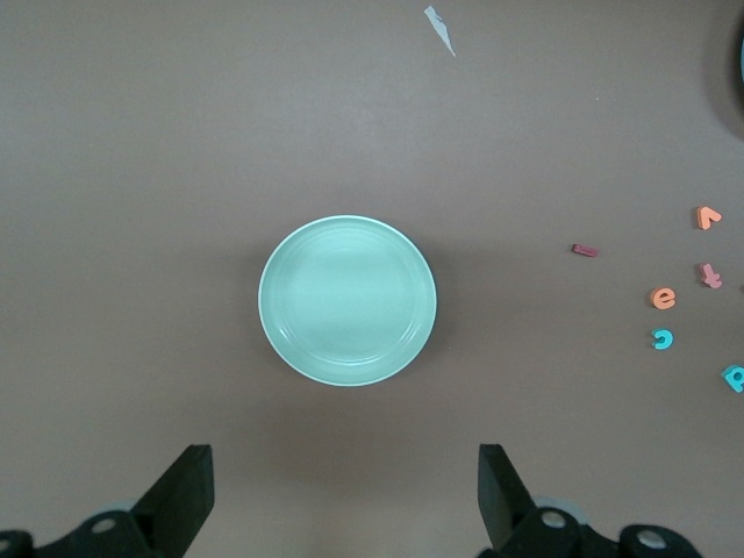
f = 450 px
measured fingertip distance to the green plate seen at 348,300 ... 35.6 centimetres
